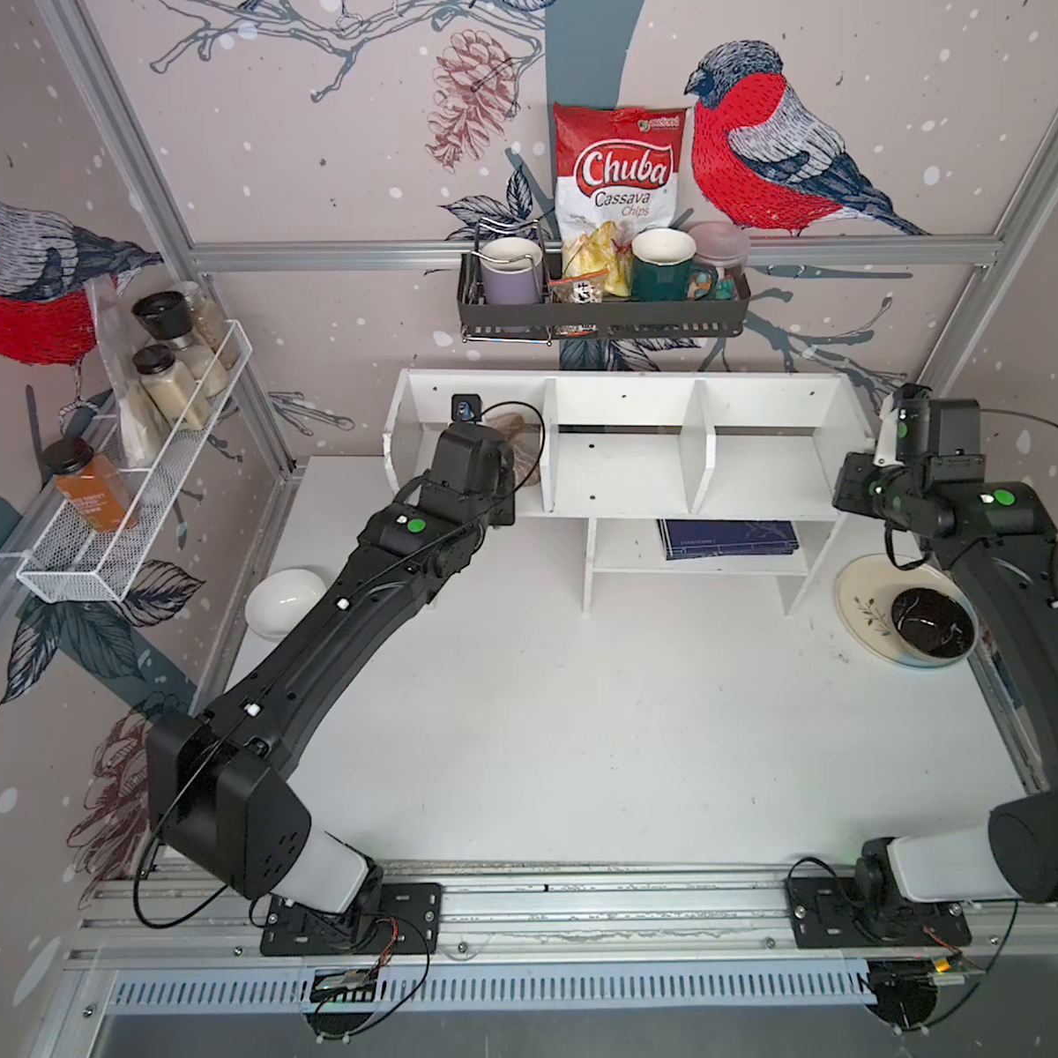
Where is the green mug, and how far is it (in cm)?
(662, 264), 80.8 cm
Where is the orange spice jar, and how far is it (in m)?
(86, 480), 0.665 m
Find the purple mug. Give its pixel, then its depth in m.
(510, 266), 0.816 m
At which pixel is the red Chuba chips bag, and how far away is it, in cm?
(619, 165), 79.6 cm
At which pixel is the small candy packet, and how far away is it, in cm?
(588, 291), 85.9 cm
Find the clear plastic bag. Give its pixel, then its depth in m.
(113, 306), 0.738 m
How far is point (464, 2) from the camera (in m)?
0.753
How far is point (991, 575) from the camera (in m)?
0.497
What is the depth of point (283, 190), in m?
0.908
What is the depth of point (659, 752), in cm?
88.2
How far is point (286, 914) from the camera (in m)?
0.743
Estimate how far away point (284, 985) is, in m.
0.706
